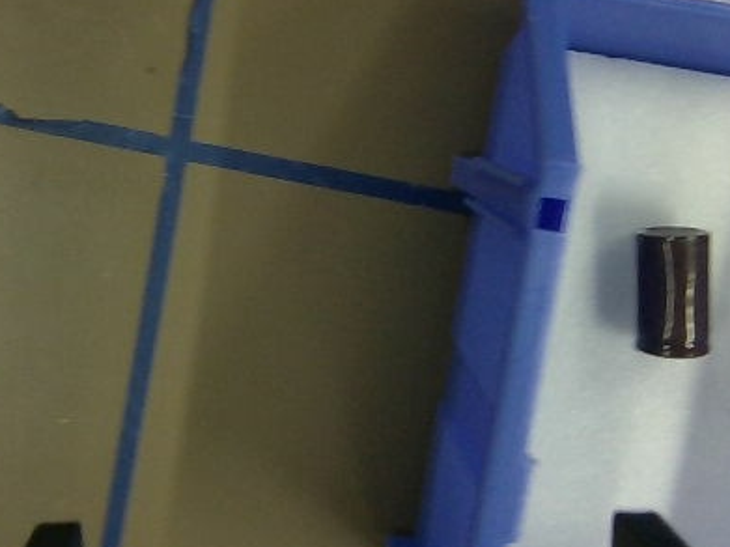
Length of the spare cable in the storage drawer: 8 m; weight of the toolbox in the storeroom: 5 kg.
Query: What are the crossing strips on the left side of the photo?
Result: Blue tape
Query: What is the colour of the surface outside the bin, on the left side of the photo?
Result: Brown or tan
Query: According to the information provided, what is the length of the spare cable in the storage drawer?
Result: The spare cable in the storage drawer is 8 m long.
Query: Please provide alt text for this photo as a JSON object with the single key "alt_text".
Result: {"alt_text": "A dark, shiny cylindrical object on the pale floor of a blue bin, beside a brown surface marked with crossing strips of blue tape."}
Query: i need the depth for the capacitor seen at (674, 294)
Roughly is fine.
Result: 38 centimeters
Query: From the jaws, how far left or right is the capacitor seen at (674, 294)? Roughly is fine.
Result: Right by 16 centimeters
Query: Is the blue bin seen at (510, 329) positioned to the left or right of the gripper in this frame?
Result: Right
